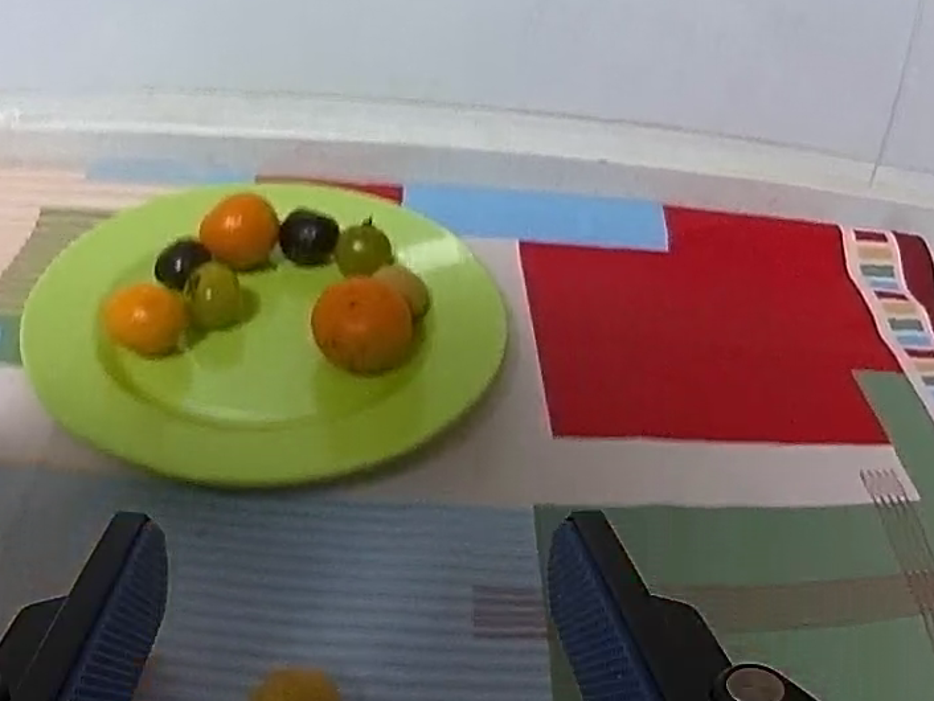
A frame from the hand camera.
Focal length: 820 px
Is it accurate to tell a viewer of this photo that the green tomato @ [216, 290] sits on the right side of the orange @ [363, 320]?
1) yes 2) no
-> 2
If this photo were printed on thin paper and held up to a light, would the green tomato @ [216, 290] look to the right or left of the orange @ [363, 320] when seen from the front?
1) left 2) right
-> 1
